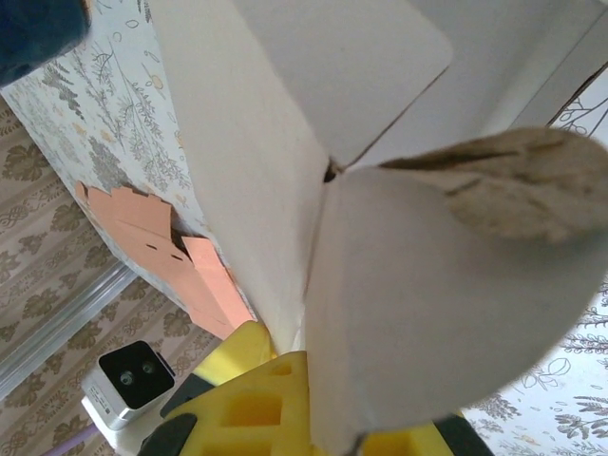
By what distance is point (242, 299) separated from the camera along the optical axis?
1.478ft

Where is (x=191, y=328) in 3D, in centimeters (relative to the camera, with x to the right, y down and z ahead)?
(-25.4, 22.1, 81.3)

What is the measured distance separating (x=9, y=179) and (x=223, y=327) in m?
0.387

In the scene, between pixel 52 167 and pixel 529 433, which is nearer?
pixel 529 433

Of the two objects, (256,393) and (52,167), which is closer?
(256,393)

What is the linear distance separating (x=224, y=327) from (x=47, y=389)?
471 mm

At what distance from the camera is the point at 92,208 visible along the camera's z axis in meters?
0.540

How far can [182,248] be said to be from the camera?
42.2 cm

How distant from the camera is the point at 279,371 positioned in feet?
0.261

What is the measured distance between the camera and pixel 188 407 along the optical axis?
0.217 ft

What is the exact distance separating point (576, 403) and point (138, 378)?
26.3 cm

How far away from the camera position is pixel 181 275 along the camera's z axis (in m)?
0.462

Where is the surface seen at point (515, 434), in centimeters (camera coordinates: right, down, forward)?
(15.8, 15.7, 27.8)

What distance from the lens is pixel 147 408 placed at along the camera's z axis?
231 millimetres

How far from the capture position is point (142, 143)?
311 millimetres

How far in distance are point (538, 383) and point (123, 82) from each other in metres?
0.332

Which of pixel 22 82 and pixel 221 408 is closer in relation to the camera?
pixel 221 408
